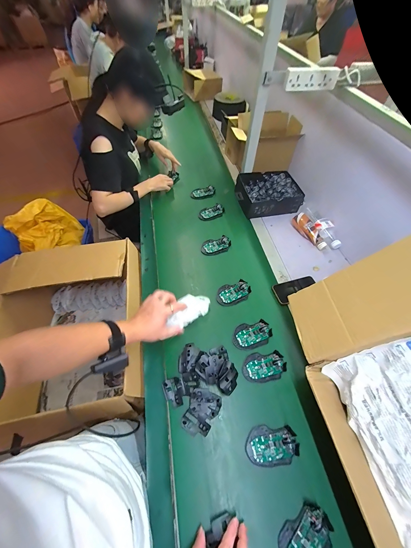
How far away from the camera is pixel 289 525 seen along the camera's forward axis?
0.433 metres

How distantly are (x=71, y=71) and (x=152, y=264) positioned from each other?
73.72 inches

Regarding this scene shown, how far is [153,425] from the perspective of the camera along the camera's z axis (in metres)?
0.536

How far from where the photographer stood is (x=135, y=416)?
60.3 centimetres

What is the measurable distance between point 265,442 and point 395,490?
0.229 metres

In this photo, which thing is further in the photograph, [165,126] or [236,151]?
[165,126]

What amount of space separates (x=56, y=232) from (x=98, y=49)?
1.065m

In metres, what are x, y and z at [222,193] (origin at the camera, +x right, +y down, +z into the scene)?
(0.077, -0.368, 1.020)

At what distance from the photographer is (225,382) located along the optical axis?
0.540 m

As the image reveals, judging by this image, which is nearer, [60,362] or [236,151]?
[60,362]

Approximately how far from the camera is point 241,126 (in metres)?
1.026

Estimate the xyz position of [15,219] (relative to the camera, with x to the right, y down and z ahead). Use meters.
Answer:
(-1.047, -0.298, 1.226)

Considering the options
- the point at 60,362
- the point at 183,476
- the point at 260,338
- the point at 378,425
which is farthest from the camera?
the point at 260,338

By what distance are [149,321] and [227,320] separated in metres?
0.253

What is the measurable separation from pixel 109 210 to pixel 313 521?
1.026 metres

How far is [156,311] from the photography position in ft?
1.724

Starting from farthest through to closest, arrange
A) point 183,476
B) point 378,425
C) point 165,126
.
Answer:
point 165,126 → point 183,476 → point 378,425

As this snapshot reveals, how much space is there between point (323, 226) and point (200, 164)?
2.329ft

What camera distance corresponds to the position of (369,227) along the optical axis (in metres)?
0.725

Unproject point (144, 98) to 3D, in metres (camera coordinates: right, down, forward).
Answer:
(-0.223, -0.643, 0.817)

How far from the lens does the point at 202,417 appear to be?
0.527 metres

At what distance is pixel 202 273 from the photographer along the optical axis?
77.0 cm

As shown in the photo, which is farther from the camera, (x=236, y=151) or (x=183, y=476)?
(x=236, y=151)
